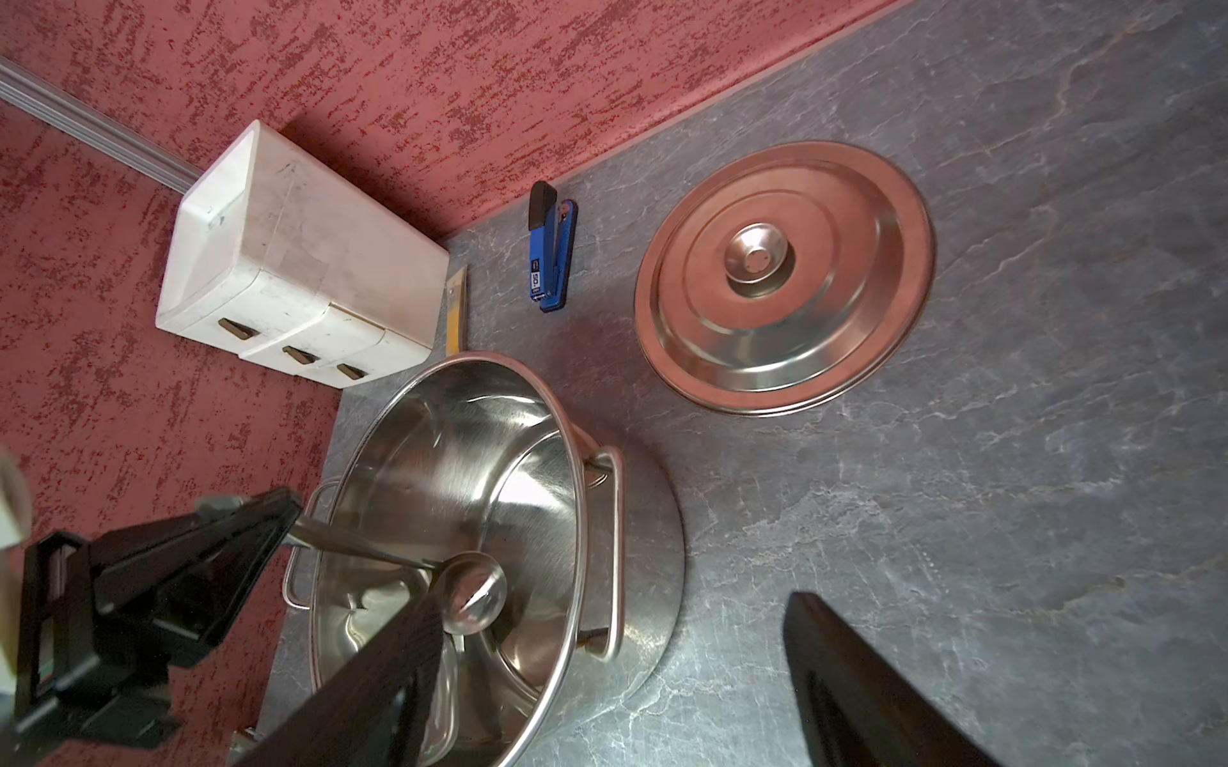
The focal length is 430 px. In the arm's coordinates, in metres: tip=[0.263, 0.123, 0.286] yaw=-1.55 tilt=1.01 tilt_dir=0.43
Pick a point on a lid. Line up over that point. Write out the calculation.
Lid: at (787, 270)
Going straight down, the gripper lands at: (818, 598)
Gap right in the picture ≈ 0.022 m (measured in the arm's xy plane; from this camera angle, the point appears left of the landing spot)
Gap up in the picture ≈ 0.242 m
Picture right, in the arm's axes = (cos(yaw), sin(yaw)) = (cos(-1.55), sin(-1.55)) = (0.021, -1.000)
Picture up, in the arm's axes = (-sin(yaw), cos(yaw)) = (1.000, 0.021)
Move = gap right × picture right + gap up × picture up = 0.022 × (0.021, -1.000) + 0.242 × (1.000, 0.021) = (0.242, -0.017) m
Target = tip + move = (0.263, 0.123) + (0.242, -0.017) = (0.505, 0.106) m
Length of the move = √(0.242² + (-0.017)²) = 0.243 m
Lined up to begin with (within 0.02 m)? 0.243 ≥ 0.02, so no
